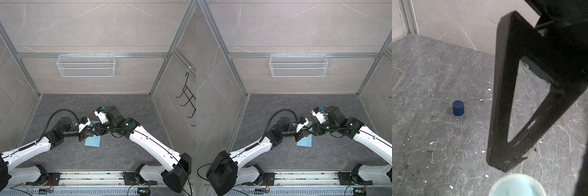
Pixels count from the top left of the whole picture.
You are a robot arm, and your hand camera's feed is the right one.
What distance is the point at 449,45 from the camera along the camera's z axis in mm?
701

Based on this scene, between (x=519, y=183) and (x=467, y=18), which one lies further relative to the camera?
(x=467, y=18)

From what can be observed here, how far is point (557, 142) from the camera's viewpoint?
0.38 metres

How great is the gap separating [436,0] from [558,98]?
0.71 m

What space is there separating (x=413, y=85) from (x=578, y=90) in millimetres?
481

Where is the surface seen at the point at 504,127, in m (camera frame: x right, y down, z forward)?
(0.008, 0.015, 0.099)

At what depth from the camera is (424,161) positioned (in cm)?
35.3

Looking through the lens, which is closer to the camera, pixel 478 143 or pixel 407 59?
pixel 478 143

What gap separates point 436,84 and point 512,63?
45.8 cm

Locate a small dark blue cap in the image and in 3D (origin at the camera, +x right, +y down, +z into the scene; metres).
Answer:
[458,108], at (-0.068, 0.023, 0.431)

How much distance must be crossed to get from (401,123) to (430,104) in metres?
0.08

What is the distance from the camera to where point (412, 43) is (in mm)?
694

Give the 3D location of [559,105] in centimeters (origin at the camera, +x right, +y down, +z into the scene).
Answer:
(4.5, 0.4, 11.1)

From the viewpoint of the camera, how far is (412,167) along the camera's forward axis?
344 mm

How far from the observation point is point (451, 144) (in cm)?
38.1

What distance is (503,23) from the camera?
9.9cm

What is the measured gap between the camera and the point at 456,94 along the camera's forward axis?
0.50 meters

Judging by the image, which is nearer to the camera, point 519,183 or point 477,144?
point 519,183
